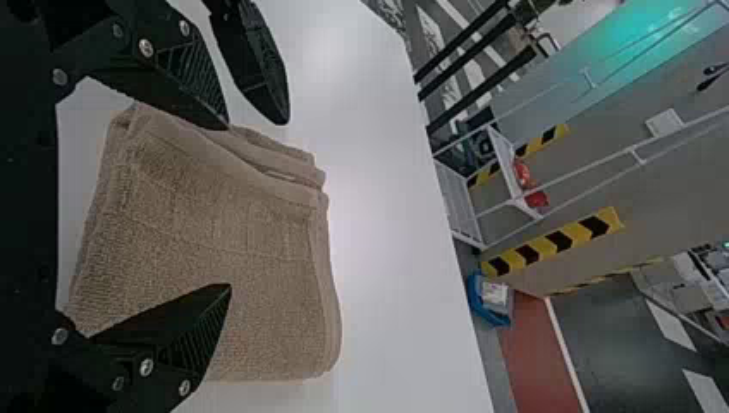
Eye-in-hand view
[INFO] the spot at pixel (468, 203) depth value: 2.47 m.
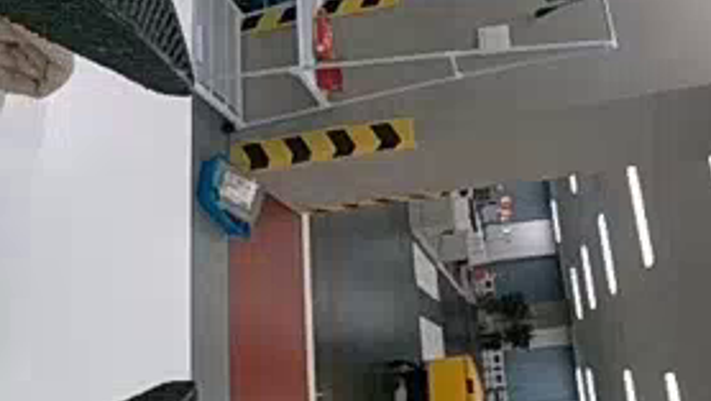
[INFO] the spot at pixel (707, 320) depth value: 4.32 m.
